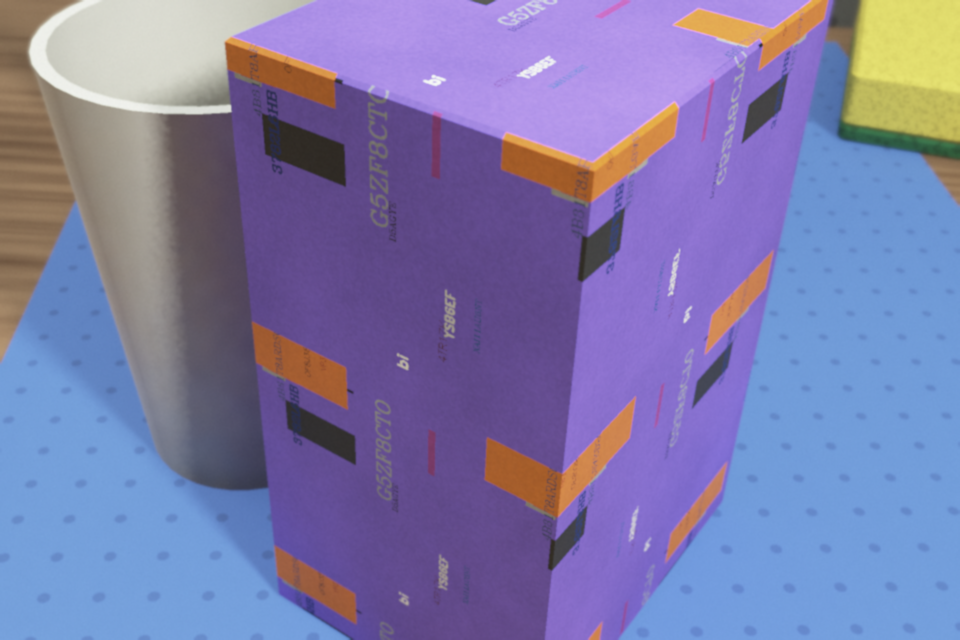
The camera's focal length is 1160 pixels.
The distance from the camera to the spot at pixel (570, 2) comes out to 19.9 centimeters.
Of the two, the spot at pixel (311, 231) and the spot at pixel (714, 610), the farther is the spot at pixel (714, 610).
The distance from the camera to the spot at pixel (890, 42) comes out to 45.6 centimeters.
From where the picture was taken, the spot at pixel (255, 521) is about 27.7 centimeters away.
